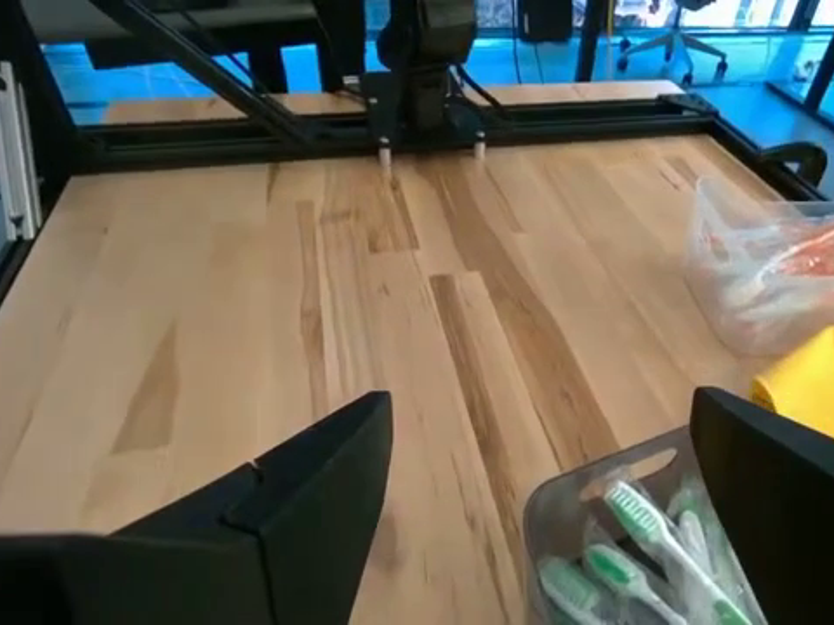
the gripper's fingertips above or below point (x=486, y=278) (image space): below
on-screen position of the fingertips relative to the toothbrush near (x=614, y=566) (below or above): above
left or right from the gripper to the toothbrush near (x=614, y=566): right
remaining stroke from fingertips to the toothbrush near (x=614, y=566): 0.100 m
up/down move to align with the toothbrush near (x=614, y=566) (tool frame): down: 0.140 m
